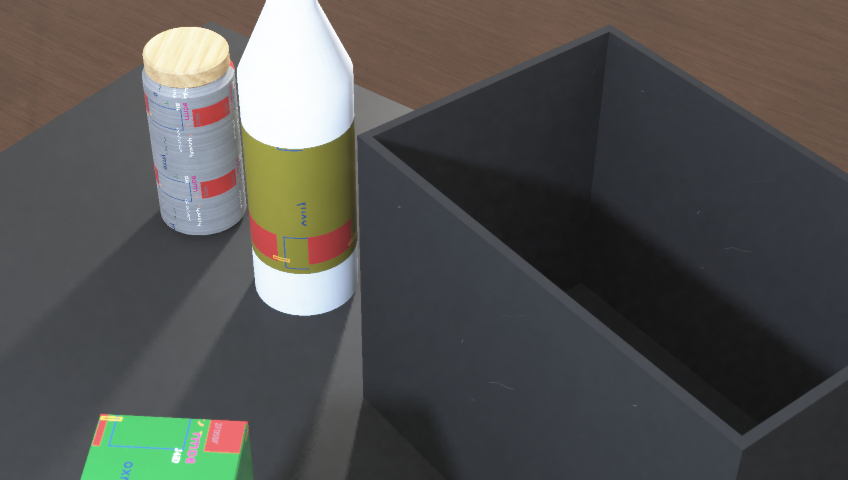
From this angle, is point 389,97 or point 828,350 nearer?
point 828,350

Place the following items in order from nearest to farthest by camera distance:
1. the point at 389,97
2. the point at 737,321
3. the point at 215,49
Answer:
1. the point at 737,321
2. the point at 215,49
3. the point at 389,97

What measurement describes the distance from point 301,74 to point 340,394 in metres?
0.221

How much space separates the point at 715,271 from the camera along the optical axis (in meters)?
0.933

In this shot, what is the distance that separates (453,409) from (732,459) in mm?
244

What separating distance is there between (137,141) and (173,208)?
133 mm

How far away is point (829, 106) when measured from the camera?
2.569 meters

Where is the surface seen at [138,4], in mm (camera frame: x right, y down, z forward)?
(-554, -457, 2801)

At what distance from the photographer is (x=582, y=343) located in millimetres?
730

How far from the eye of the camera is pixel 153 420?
67.0 centimetres

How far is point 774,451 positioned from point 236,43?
0.763 metres

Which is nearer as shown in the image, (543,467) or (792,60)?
(543,467)

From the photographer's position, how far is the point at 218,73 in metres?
1.018

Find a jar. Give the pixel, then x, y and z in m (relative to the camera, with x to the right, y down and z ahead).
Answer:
[194, 130], at (-0.164, -0.078, 1.032)

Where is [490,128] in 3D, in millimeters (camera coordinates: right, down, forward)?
(41, -69, 900)

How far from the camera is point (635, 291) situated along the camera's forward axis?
101.4 cm

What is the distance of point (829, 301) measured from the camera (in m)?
0.858

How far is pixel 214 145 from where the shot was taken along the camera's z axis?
1047 mm
